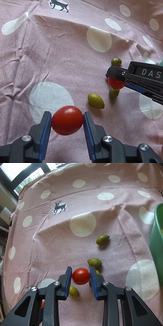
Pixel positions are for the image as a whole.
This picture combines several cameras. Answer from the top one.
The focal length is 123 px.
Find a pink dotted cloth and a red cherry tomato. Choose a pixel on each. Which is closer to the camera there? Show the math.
Pink dotted cloth: at (8, 53), depth ≈ 15.6 cm
Red cherry tomato: at (67, 121), depth ≈ 10.7 cm
Compare the depths: 10.7 < 15.6
Answer: red cherry tomato
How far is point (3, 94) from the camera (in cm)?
11.9
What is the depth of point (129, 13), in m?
0.467
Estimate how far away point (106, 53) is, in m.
0.264
